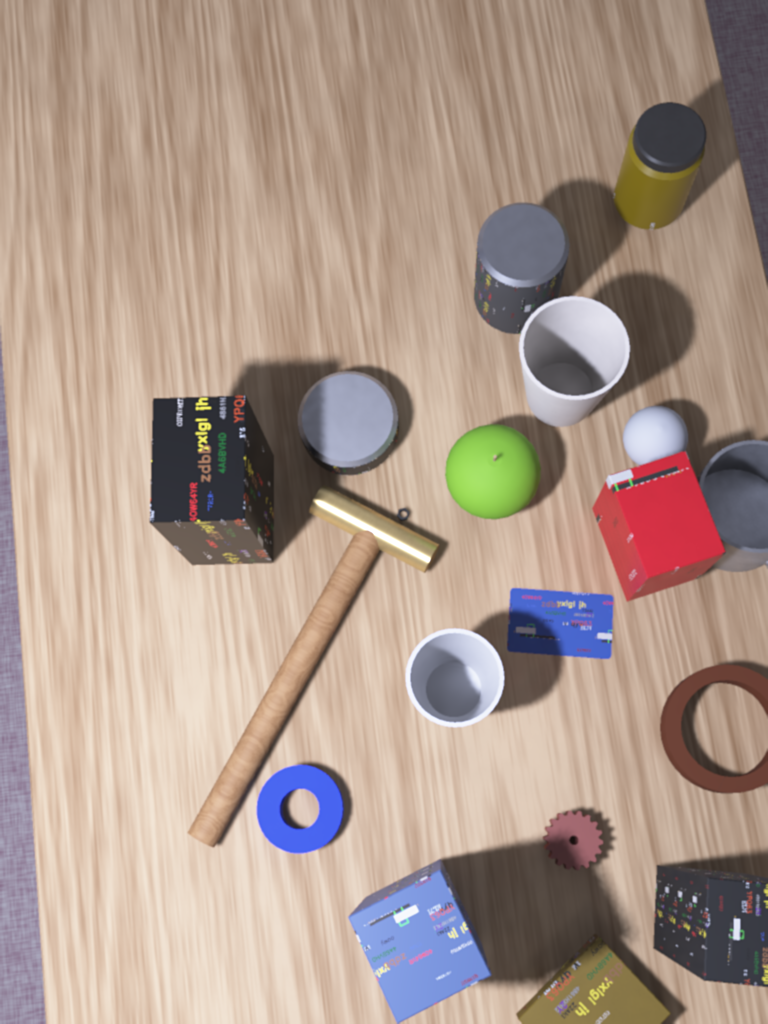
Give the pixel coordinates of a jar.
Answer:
(659, 165)

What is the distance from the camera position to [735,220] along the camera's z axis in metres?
1.126

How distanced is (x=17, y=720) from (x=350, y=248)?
2.943 feet

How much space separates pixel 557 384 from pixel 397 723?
322 millimetres

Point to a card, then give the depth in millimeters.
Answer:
(560, 623), 1049 millimeters

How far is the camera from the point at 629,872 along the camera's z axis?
1.002 metres

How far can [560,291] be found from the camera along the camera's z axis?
1.118m

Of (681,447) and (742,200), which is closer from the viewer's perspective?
(681,447)

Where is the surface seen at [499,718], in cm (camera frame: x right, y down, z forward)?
(9.5, 16.9, 103.4)

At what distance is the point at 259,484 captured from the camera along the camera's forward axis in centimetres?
99.7

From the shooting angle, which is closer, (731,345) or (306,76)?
(731,345)

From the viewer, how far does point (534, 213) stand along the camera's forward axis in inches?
40.04

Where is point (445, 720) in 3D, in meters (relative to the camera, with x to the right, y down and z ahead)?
(0.047, 0.158, 0.955)

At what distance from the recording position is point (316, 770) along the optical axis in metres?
1.012

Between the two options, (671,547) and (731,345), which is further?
(731,345)

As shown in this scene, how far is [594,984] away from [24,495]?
0.617 metres

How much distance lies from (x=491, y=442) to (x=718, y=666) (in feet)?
0.839

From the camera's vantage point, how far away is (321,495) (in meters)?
1.057

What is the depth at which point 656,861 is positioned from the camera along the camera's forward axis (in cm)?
100.3
